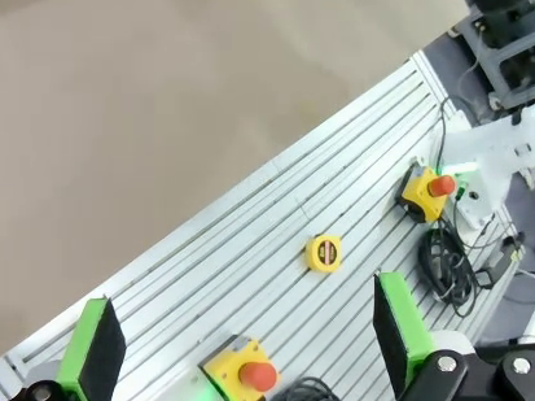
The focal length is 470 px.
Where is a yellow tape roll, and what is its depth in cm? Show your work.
Pixel: (324, 253)
Edges: (323, 234), (323, 273)
Apparent span = 273 - 234 = 39 px
Actual span: about 6.2 cm
Depth = focal length * actual span / apparent span = 470 * 6.2 / 39 = 74.7 cm
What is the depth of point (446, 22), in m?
0.88
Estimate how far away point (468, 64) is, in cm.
254.4
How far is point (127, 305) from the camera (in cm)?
58.9
